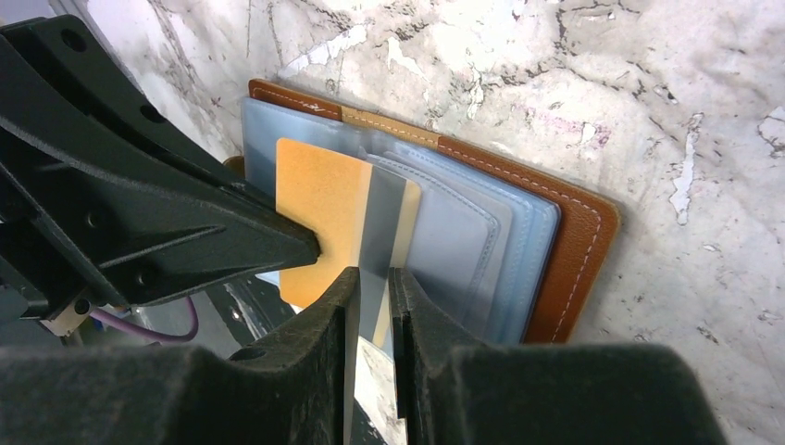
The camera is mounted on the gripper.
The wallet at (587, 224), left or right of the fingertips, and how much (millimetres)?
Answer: right by 54 mm
